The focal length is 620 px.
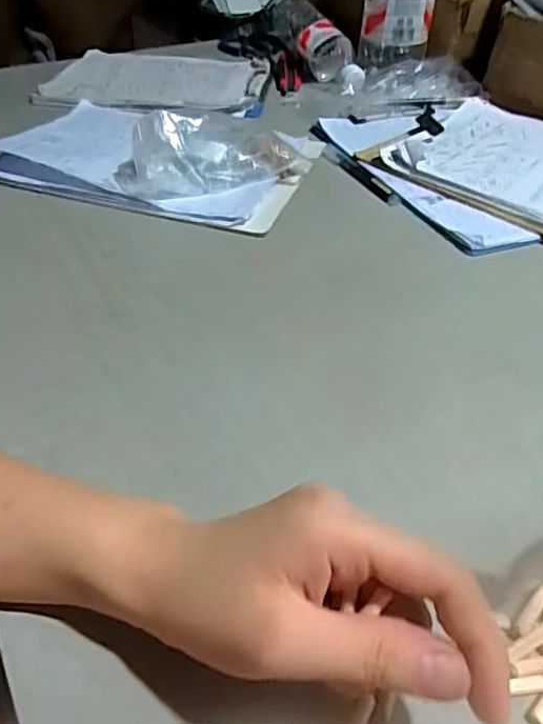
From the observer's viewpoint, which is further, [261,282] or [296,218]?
[296,218]

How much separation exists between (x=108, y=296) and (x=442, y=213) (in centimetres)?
31.7

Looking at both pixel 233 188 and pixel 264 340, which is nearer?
pixel 264 340

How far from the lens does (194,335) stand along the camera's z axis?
44.6cm

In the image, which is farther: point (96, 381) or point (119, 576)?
point (96, 381)

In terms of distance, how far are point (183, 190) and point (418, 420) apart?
0.334m

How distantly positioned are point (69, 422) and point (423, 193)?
0.407 m

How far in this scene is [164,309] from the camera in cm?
46.8

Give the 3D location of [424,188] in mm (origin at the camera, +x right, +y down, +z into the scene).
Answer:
(148, -171, 608)

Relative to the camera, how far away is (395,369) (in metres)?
0.418

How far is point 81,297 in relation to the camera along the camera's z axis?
47.0 centimetres

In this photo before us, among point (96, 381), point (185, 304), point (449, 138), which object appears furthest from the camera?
point (449, 138)

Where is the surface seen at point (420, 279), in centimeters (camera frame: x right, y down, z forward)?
(11.1, -6.4, 47.4)

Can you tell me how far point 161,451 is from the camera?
0.369 metres

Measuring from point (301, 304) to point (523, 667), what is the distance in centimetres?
26.3

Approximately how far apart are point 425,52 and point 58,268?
0.566m

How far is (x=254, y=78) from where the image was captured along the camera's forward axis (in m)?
0.826

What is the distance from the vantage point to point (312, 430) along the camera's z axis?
38.4 cm

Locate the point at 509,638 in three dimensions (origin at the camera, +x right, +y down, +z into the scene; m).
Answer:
(0.103, 0.120, 0.292)

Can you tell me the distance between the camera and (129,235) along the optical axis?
0.546 metres

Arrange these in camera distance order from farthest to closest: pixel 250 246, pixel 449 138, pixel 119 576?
pixel 449 138 → pixel 250 246 → pixel 119 576

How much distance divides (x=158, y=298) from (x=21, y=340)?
4.21 inches

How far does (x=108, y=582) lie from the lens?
10.07 inches
